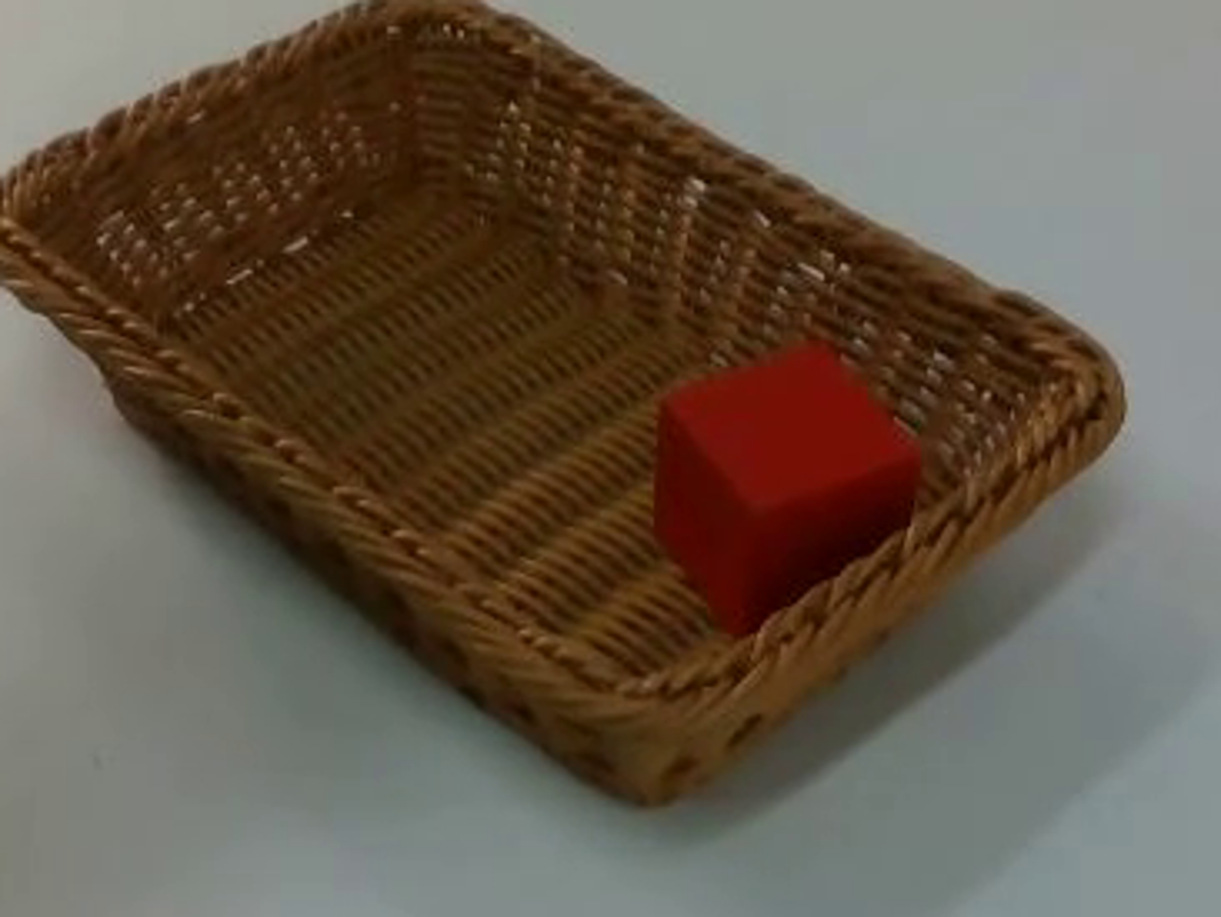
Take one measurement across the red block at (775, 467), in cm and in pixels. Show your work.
Real size ≈ 6.7 cm
Edge pixels: (663, 543), (876, 400)
Size in the image = sqrt((876 - 663)^2 + (543 - 400)^2) = 257 px
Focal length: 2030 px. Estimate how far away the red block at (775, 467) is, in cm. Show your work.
Depth = focal length * real size / size in the image = 2030 * 6.7 / 257 = 52.9 cm
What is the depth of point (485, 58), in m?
0.642
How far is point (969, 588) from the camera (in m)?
0.552
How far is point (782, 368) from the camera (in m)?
0.511
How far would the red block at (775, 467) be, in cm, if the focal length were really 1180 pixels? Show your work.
Depth = focal length * real size / size in the image = 1180 * 6.7 / 257 = 30.8 cm
